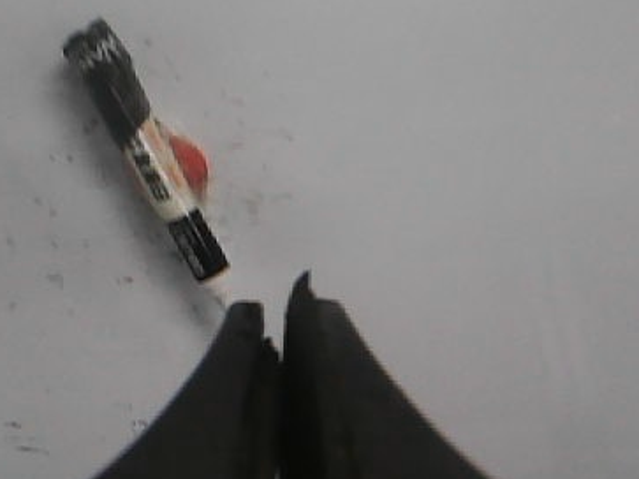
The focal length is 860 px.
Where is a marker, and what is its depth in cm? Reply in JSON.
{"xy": [95, 51], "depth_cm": 31.2}
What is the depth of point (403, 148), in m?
0.355
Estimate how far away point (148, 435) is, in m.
0.086
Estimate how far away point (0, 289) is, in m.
0.355
